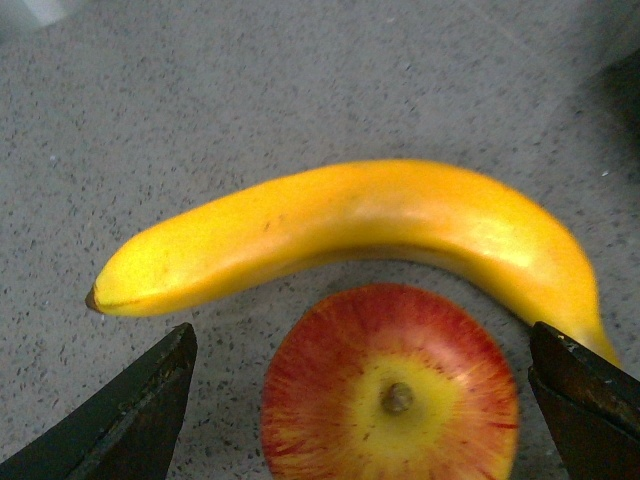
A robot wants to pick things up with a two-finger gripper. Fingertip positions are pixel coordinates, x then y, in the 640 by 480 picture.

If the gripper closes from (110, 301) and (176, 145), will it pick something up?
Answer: No

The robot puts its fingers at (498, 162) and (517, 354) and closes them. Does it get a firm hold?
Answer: No

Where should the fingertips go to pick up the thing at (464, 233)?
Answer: [[299, 339], [317, 157]]

